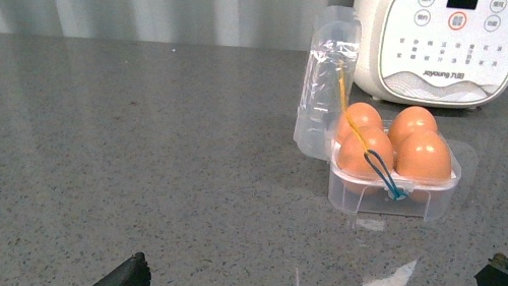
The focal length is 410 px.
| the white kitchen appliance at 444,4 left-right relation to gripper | right |
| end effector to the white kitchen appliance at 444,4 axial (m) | 0.385 |
